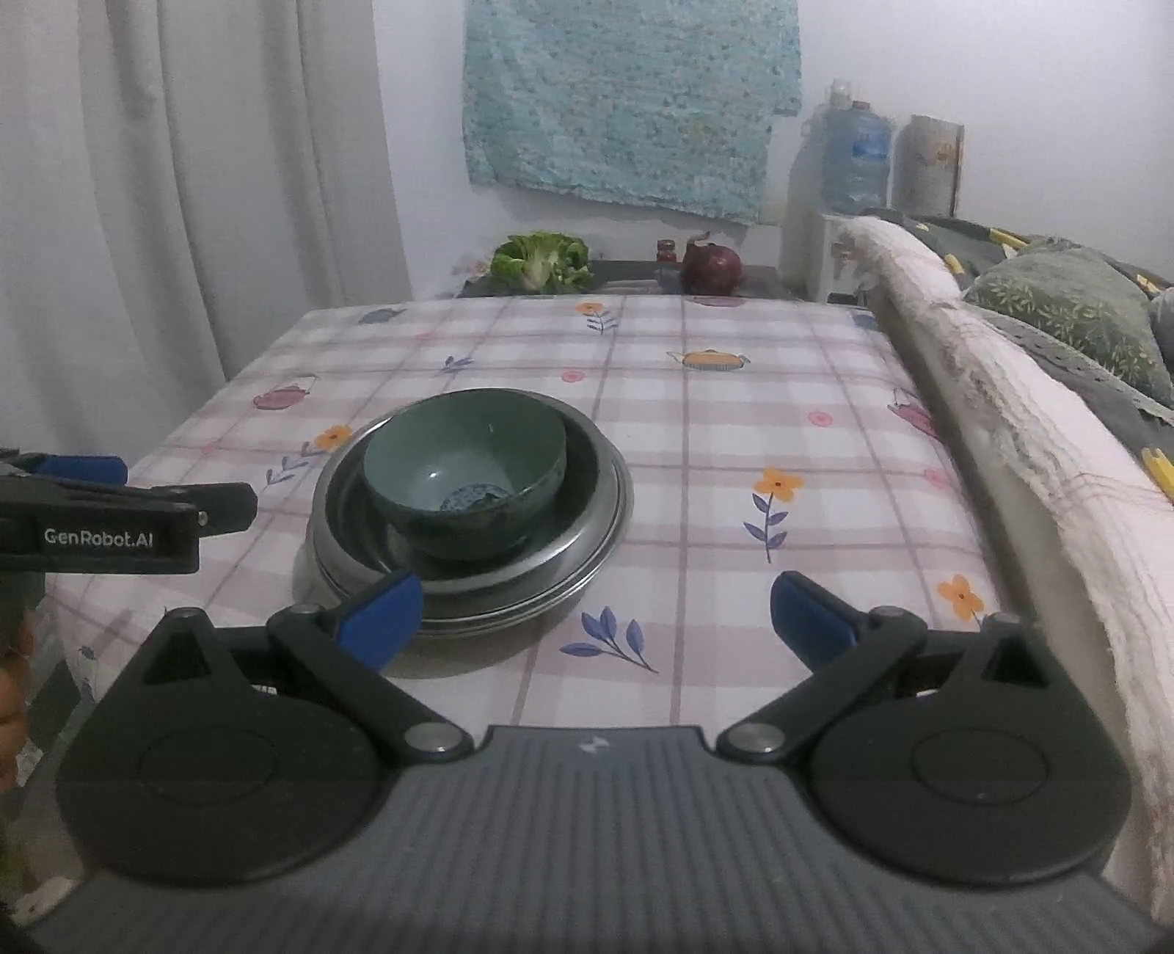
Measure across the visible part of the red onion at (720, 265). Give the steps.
Actual size ≈ 8.9 cm
Opposite edges: (682, 262), (742, 268)
Size in the image = √((742 − 682)² + (268 − 262)²) = 60 px
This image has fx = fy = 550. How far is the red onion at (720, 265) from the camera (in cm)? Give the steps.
Depth = focal length × actual size ÷ size in the image = 550 × 8.9 ÷ 60 = 81.6 cm
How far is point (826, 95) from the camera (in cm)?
161.4
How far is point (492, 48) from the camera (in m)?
1.751
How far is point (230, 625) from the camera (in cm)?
27.2
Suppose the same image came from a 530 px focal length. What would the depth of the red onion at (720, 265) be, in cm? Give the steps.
Depth = focal length × actual size ÷ size in the image = 530 × 8.9 ÷ 60 = 78.6 cm
